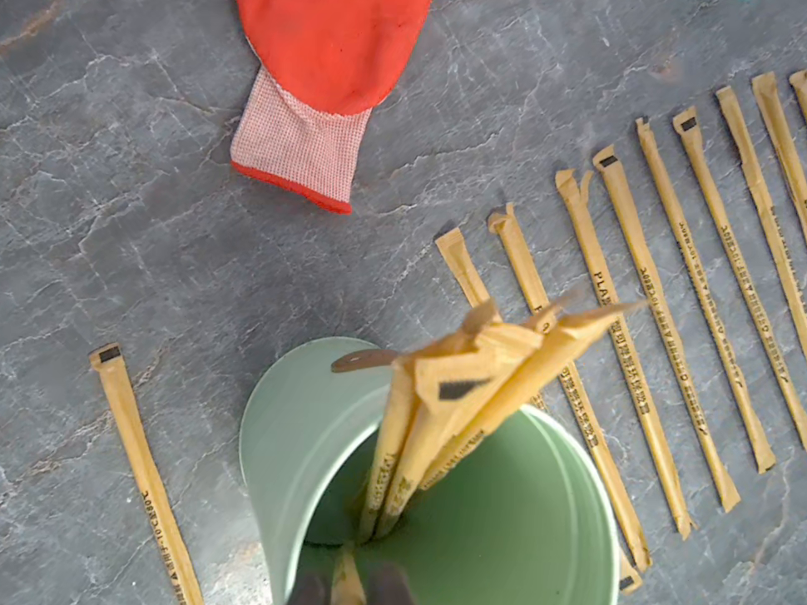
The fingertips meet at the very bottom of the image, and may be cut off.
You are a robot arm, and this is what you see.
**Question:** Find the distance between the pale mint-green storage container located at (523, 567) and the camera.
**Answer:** It's about 20.9 cm away.

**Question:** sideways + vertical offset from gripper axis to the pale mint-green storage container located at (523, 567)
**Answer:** Shift 6.9 cm right and 9.5 cm down.

